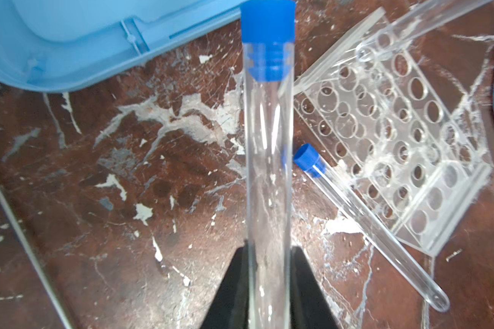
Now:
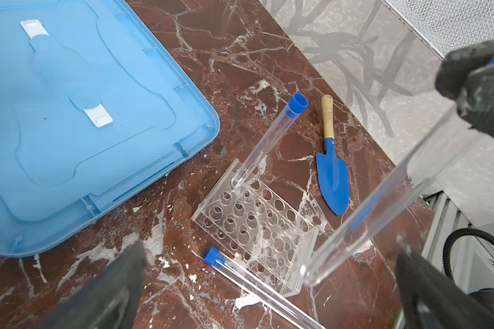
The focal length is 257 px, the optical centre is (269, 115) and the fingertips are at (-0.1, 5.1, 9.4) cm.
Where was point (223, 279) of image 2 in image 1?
[315, 191]
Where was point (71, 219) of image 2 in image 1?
[108, 51]
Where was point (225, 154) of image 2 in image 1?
[353, 0]
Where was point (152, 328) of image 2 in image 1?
[214, 225]
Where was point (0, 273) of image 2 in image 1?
[20, 105]
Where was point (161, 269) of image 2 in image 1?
[233, 155]
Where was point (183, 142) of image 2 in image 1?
out of view
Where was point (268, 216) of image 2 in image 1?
[401, 120]
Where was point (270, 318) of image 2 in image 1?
[370, 257]
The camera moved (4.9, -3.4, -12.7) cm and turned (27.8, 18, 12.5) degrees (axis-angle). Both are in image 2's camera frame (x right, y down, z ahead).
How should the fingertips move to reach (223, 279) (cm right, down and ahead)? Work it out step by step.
In image 1: (315, 191)
Lens distortion: small, but non-square pixels can throw off triangulation
Depth by eye ≈ 26.9 cm
Right of the camera ≈ -4.8 cm
Down from the camera ≈ 16.1 cm
From the fingertips = (right, down, depth) − fingertips = (-4.8, 16.1, 26.9) − (-0.1, 5.1, 9.4) = (-4.7, 11.0, 17.5) cm
Would the fingertips close on that exact spot? no
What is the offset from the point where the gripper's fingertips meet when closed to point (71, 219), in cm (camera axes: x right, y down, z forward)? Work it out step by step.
In image 1: (108, 51)
Lens distortion: small
Corrected for the turn = (108, 51) rotated by (-27.8, -18, -12.5) degrees = (-47, 241)
Shift in x = -47 − 71 = -118 px
Pixels from centre = -47 − 269 = -316 px
Depth = (focal length × move right − pixels from centre × move ahead) / shift = (257 × 4.9 − (-316) × (-12.7)) / (-118) = (1259.3 − 4013.2) / (-118) = -2753.9 / (-118) = 23.3 cm
Right of the camera ≈ -18.0 cm
Down from the camera ≈ 8.8 cm
From the fingertips = (right, down, depth) − fingertips = (-18.0, 8.8, 23.3) − (-0.1, 5.1, 9.4) = (-17.9, 3.7, 13.9) cm
Would the fingertips close on that exact spot? no
